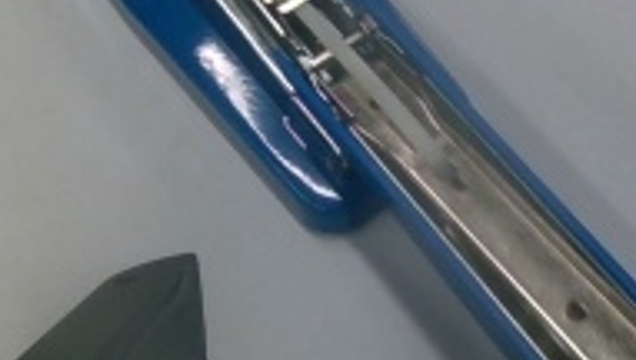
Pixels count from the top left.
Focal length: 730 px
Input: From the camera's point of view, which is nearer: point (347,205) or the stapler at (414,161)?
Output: The stapler at (414,161).
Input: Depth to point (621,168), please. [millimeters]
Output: 170 millimeters.
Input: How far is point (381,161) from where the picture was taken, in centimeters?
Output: 14.4 centimeters.
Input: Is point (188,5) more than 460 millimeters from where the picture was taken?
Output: No.
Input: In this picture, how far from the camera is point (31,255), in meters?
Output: 0.180 meters.
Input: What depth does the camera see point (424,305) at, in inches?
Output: 6.3 inches.
